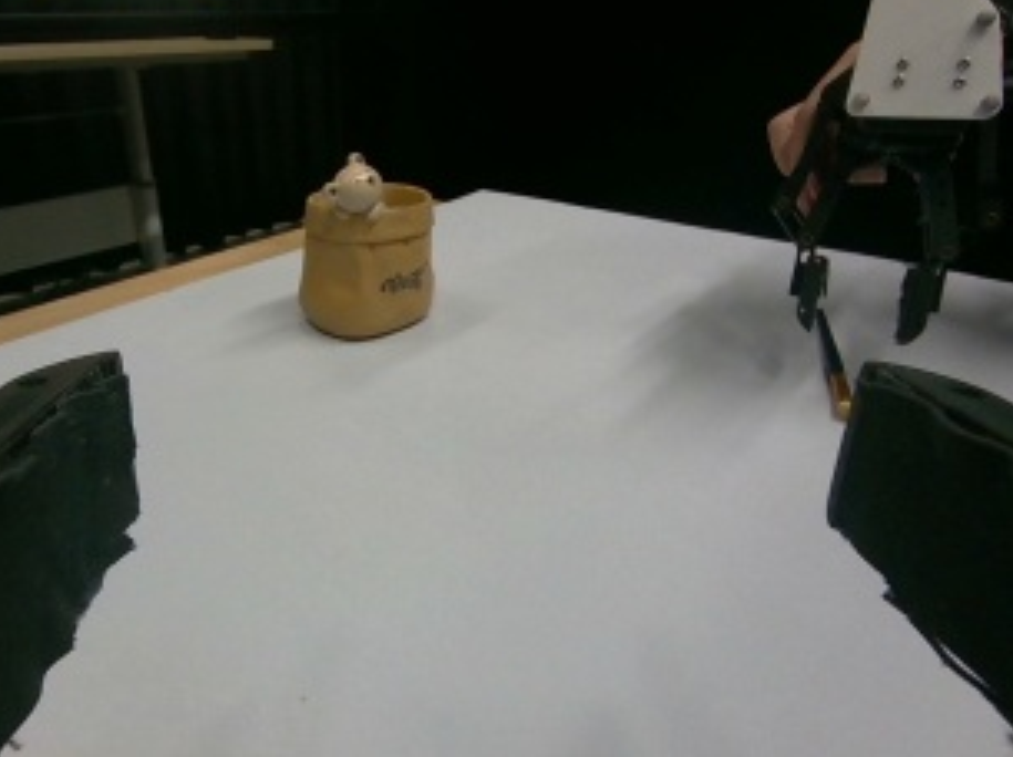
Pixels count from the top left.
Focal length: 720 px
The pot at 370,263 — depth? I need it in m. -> approximately 0.421 m
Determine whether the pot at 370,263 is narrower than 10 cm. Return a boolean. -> true
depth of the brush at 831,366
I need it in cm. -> approximately 40.2 cm
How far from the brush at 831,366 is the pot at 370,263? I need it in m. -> approximately 0.267 m
